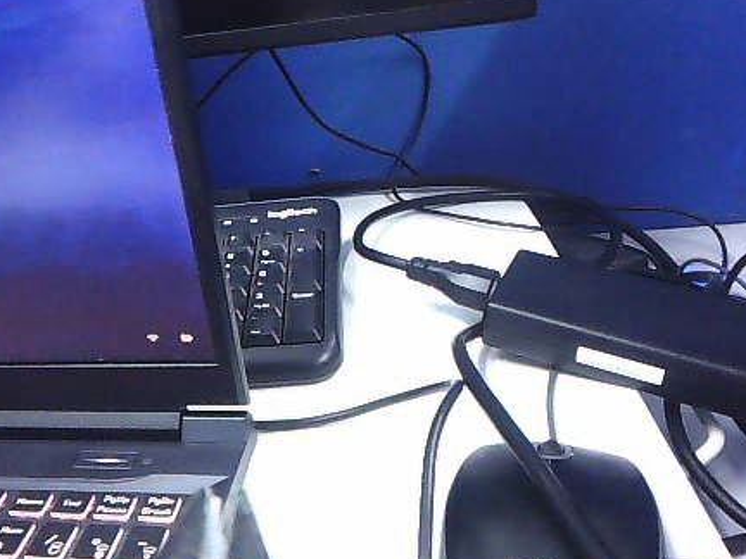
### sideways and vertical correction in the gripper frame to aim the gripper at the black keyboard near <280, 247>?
0.2 in left and 6.6 in down.

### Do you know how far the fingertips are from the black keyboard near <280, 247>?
About 13.2 in.

